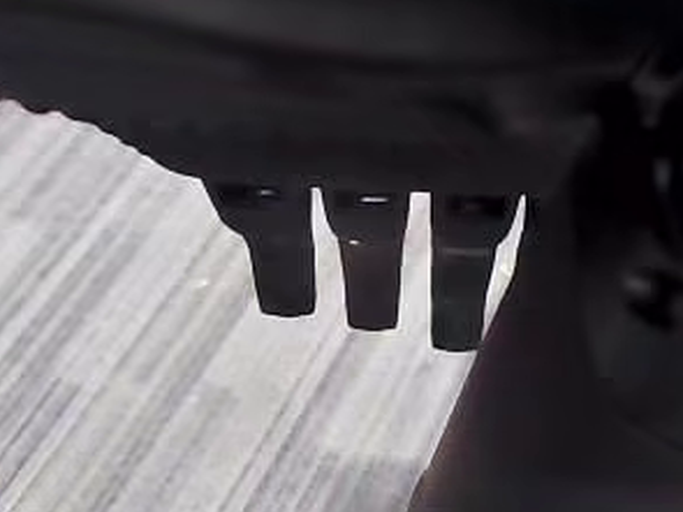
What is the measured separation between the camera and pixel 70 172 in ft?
2.29

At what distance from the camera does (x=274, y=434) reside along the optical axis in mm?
605

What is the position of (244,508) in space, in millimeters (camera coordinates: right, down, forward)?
(-82, 210, 576)

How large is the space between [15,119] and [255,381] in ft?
1.07

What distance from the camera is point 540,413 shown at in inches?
2.27

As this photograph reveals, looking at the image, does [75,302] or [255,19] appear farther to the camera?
[75,302]

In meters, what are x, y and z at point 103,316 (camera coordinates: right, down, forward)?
(-0.202, 0.055, 0.643)

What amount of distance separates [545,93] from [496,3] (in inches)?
0.42

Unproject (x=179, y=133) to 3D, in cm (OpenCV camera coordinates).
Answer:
(-1.5, -1.1, 7.4)

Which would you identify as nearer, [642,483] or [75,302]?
[642,483]

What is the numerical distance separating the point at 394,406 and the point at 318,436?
74mm

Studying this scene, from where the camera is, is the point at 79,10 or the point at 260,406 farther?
the point at 260,406

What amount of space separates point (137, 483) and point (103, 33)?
58.0cm

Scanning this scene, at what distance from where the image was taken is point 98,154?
709mm

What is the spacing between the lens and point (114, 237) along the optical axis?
0.68 meters

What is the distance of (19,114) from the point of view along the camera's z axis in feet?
2.36

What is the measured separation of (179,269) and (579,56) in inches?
25.00

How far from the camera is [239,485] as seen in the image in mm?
585

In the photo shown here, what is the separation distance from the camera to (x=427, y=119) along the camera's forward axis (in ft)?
0.20

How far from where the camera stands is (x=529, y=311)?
62mm

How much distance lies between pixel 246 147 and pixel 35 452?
590mm
